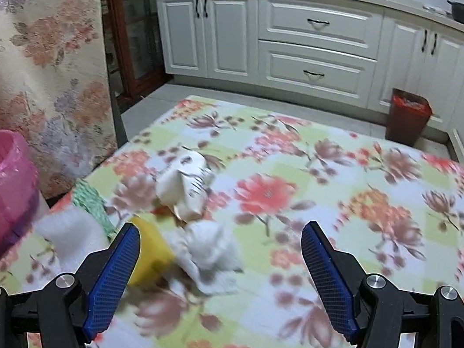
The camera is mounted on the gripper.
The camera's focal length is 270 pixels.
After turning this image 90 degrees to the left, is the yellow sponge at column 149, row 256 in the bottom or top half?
bottom
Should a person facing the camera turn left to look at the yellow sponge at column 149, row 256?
no
